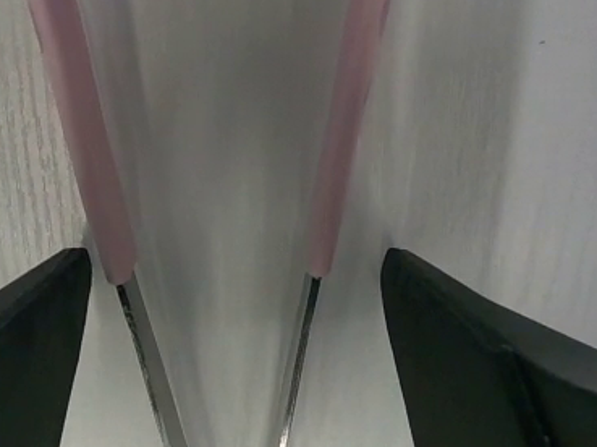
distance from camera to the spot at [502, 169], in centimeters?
Roughly 14.7 centimeters
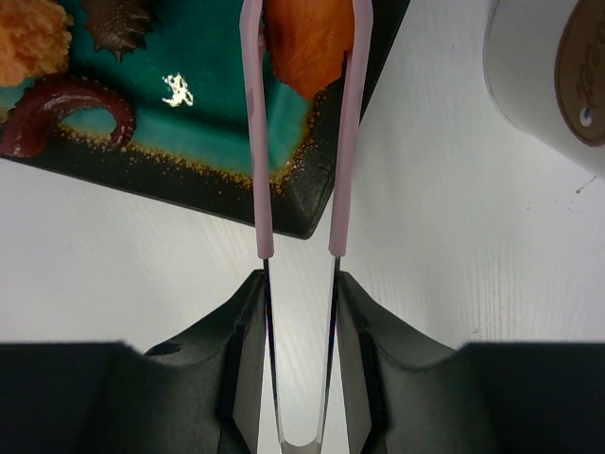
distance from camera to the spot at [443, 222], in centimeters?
Roughly 22.7 centimeters
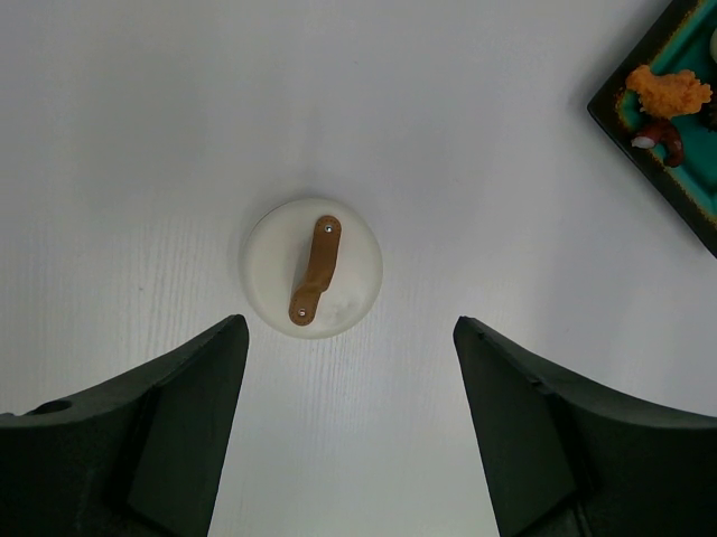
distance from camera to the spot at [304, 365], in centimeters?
Roughly 35.0 centimeters
